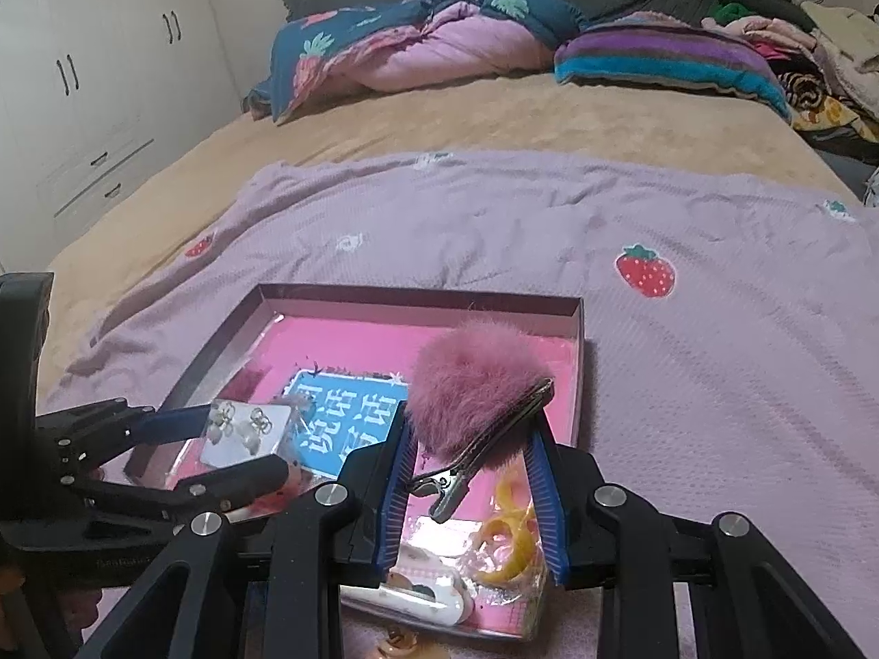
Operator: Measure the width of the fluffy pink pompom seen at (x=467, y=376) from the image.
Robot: 37 mm
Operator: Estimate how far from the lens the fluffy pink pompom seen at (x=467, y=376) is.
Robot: 106 mm
